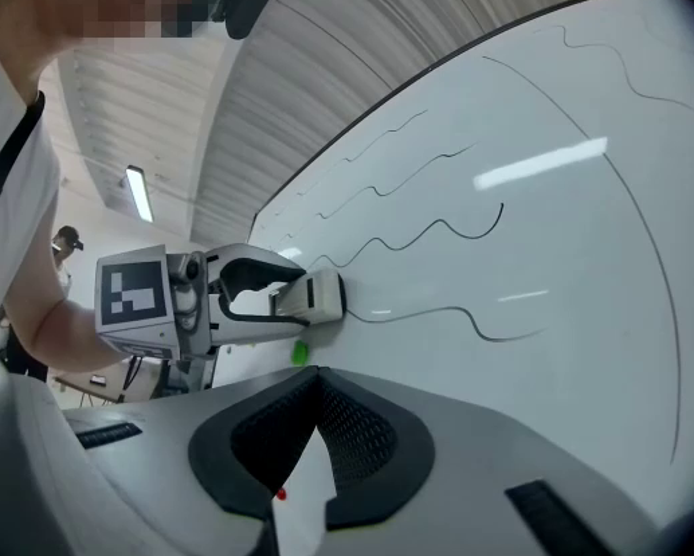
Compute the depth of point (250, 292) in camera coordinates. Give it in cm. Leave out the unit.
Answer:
44.5
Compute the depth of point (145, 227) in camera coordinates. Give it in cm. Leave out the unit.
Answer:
244.0
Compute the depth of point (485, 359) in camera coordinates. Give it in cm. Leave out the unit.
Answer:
12.0
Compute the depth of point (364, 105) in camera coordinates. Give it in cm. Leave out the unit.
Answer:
124.7
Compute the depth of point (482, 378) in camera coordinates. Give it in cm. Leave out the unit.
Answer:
11.7
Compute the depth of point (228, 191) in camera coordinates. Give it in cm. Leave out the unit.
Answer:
214.9
